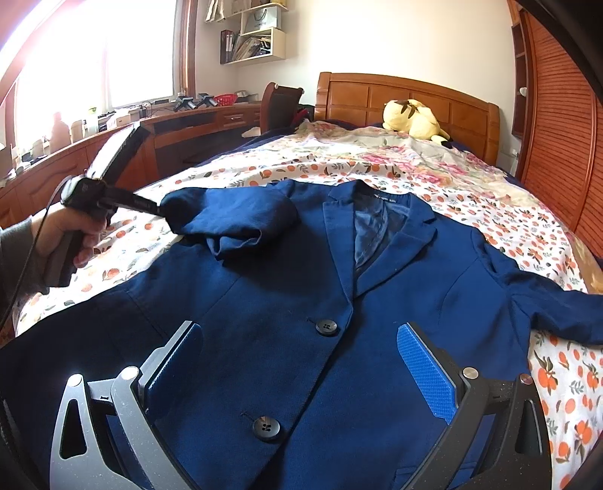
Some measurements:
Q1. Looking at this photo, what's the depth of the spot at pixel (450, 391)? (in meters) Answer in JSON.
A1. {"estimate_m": 0.056}

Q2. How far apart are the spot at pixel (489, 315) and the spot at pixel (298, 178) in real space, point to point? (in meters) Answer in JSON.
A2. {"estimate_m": 0.489}

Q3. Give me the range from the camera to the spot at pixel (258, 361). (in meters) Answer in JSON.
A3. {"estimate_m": 0.165}

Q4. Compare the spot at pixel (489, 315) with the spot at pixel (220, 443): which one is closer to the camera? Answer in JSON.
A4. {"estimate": "spot at pixel (220, 443)"}

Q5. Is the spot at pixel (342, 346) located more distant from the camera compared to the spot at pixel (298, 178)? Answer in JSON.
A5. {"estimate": false}

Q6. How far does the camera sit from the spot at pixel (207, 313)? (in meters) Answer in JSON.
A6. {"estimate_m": 0.199}

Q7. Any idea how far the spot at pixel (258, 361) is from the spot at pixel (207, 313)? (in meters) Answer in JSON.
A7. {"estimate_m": 0.070}

